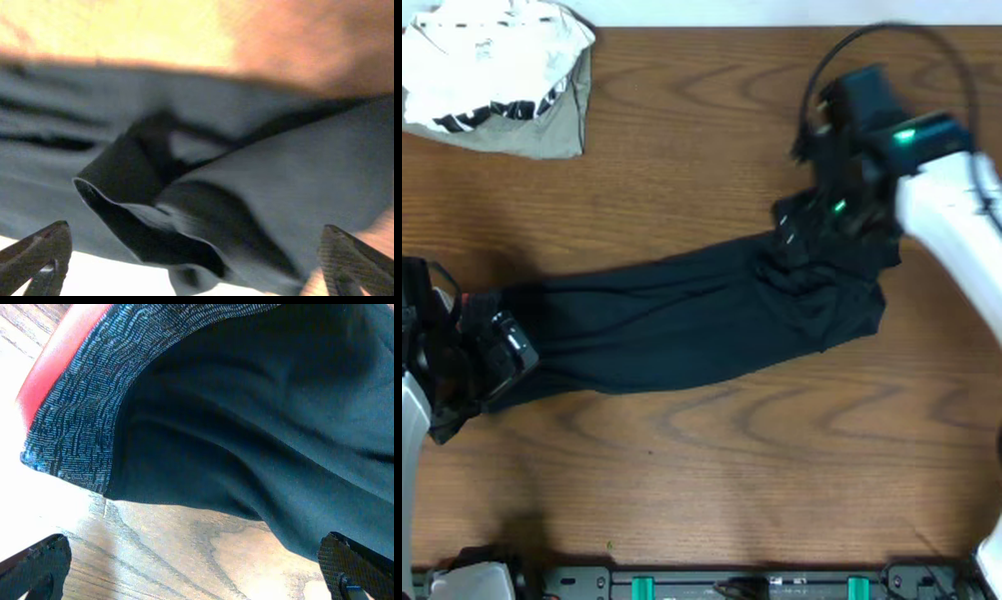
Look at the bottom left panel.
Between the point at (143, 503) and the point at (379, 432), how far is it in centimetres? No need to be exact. about 17 centimeters
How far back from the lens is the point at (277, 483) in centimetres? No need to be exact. about 19 centimeters
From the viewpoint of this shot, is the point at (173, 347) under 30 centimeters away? yes
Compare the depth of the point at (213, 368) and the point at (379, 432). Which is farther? the point at (379, 432)
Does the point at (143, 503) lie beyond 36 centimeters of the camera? no
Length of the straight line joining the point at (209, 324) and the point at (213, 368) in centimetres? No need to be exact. about 2 centimeters
